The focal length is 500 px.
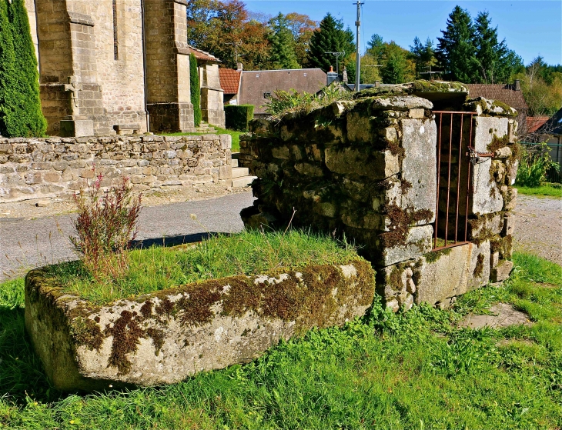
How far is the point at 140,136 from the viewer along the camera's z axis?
457 inches

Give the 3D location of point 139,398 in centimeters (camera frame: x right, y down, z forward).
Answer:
(-80, 105, 284)

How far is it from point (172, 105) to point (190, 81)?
329cm

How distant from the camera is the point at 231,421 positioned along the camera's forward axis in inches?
108

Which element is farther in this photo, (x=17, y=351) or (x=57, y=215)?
(x=57, y=215)

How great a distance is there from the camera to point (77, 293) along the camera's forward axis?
3.04 meters

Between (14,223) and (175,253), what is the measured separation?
649cm

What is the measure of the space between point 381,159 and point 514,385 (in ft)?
5.90

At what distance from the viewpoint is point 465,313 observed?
4398mm

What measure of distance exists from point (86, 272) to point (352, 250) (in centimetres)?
198

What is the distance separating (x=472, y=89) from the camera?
47.2 meters

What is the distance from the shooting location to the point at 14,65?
14.4m

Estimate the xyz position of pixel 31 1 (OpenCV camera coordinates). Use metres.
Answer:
(-7.96, -6.82, 15.91)

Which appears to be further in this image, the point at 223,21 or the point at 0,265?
the point at 223,21

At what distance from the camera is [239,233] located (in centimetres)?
448

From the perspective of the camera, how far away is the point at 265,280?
131 inches

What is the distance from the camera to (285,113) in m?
4.90

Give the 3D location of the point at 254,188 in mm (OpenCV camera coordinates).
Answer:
(-297, -293, 5594)

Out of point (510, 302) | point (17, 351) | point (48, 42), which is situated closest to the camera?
point (17, 351)

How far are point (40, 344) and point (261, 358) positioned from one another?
1.44m

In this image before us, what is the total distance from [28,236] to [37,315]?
5276mm

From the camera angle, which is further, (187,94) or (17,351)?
(187,94)

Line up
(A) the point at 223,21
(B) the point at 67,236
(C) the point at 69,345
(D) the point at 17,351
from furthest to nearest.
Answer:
(A) the point at 223,21 > (B) the point at 67,236 > (D) the point at 17,351 > (C) the point at 69,345
